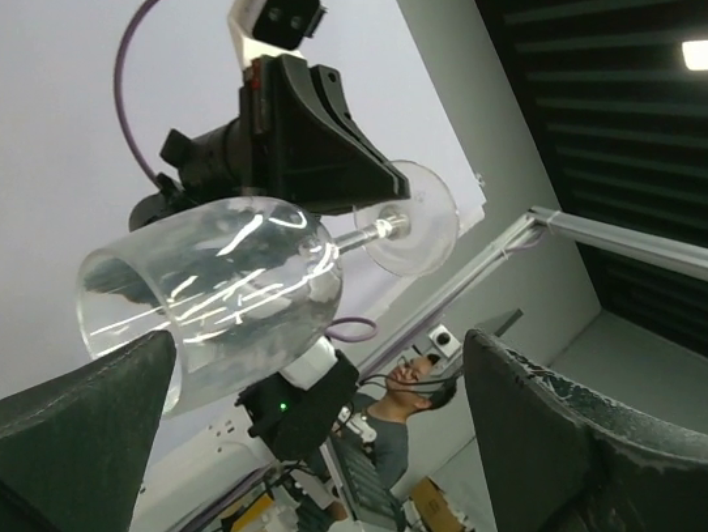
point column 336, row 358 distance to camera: 53 cm
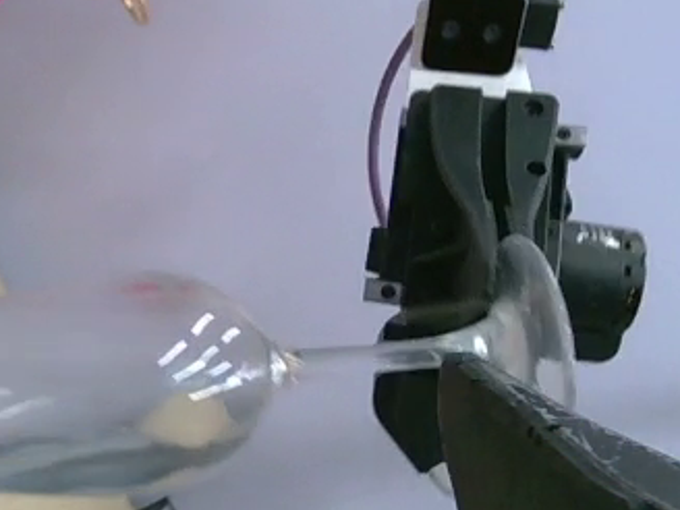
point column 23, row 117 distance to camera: 79 cm
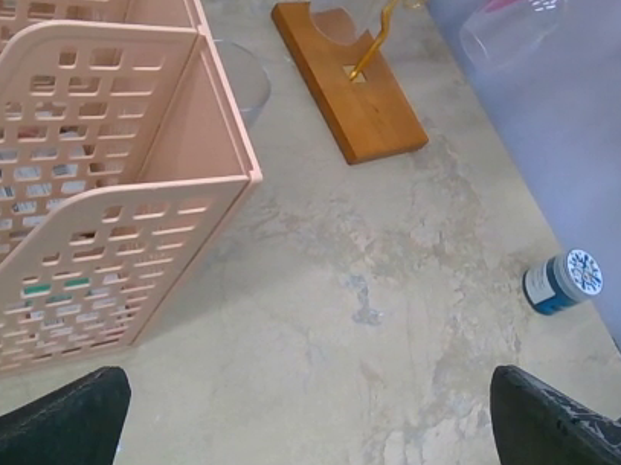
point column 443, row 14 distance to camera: 92 cm
